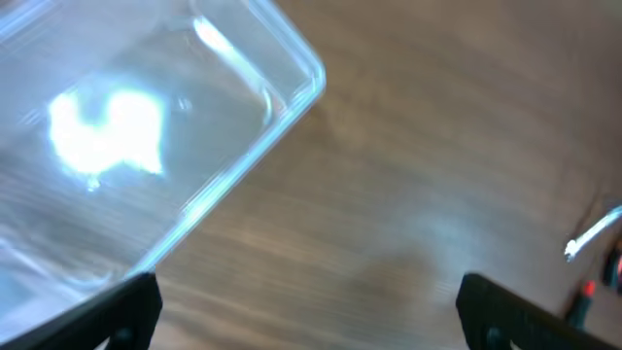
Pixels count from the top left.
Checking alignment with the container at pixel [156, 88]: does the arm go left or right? left
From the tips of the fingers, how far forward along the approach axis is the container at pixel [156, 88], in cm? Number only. 26.3
